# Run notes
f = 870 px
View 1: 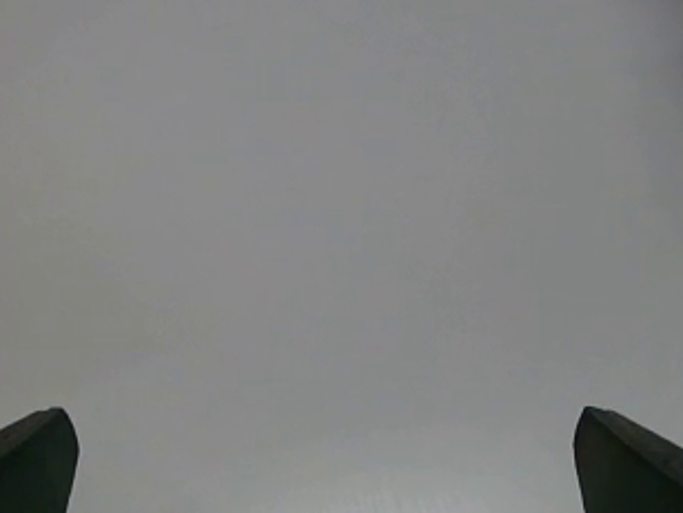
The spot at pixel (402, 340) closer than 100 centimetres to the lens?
yes
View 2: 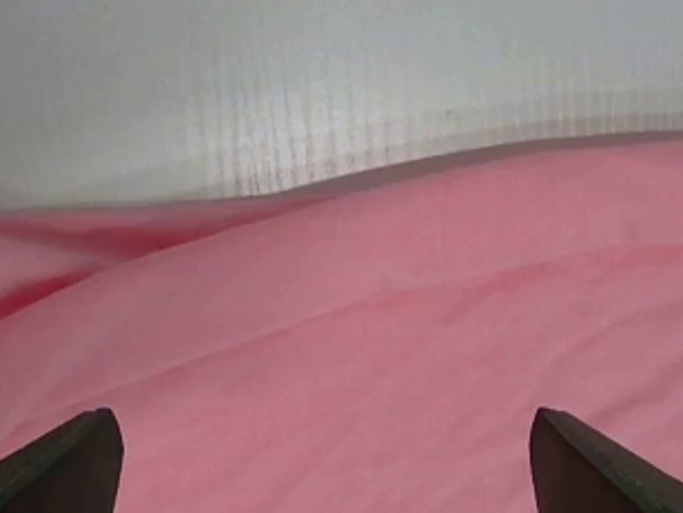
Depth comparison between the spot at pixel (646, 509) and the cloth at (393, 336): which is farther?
The cloth at (393, 336) is further.
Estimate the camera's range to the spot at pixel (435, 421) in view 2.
I'd say 27.0 centimetres.
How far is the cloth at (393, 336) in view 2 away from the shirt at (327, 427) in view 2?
Roughly 3.4 centimetres in a straight line.
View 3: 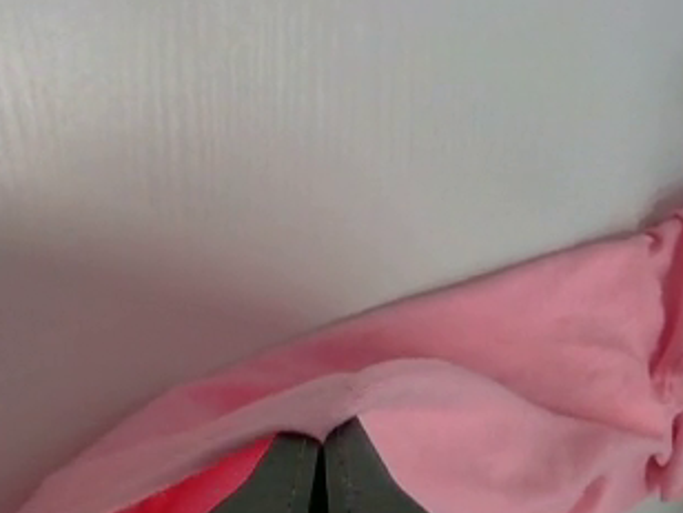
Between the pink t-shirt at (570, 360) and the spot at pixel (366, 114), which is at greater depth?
The pink t-shirt at (570, 360) is the farther one.
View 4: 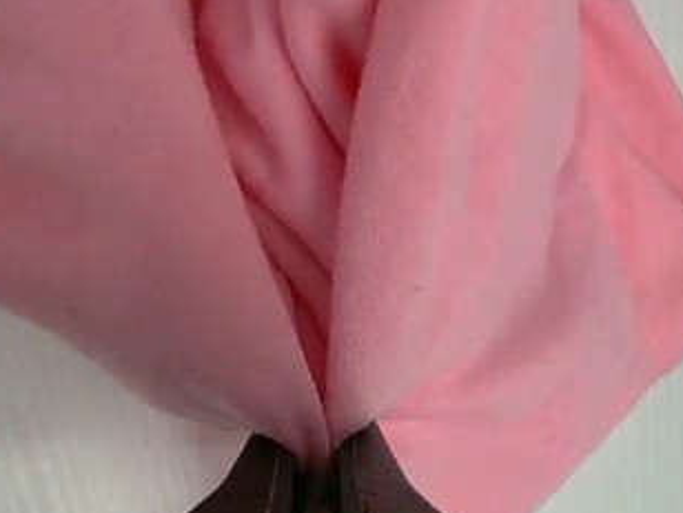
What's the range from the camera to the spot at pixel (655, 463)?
28.5 centimetres from the camera.
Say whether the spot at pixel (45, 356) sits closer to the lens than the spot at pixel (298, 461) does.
no
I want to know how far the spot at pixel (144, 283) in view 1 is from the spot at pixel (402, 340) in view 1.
My estimate is 14.9 centimetres.
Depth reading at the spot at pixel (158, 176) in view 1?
Its depth is about 50.0 centimetres.
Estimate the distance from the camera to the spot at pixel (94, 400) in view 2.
23.2 centimetres or so.
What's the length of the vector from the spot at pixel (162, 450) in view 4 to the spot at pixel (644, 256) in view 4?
Roughly 14.6 centimetres in a straight line.
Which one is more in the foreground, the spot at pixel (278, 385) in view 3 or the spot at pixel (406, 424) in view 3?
The spot at pixel (278, 385) in view 3 is closer.
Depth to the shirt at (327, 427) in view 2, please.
25.8 centimetres.
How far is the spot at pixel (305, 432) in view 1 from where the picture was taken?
46.8 centimetres or so.
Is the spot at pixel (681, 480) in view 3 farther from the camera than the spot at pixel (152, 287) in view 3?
yes
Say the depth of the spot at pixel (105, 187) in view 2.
22.3 centimetres, roughly.
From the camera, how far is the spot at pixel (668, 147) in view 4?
24.7 centimetres.
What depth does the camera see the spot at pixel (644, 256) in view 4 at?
Looks like 24.8 centimetres.
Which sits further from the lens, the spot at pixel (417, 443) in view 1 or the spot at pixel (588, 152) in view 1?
The spot at pixel (588, 152) in view 1 is the farther one.
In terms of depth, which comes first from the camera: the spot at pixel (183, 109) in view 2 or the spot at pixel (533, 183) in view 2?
Going with the spot at pixel (183, 109) in view 2.
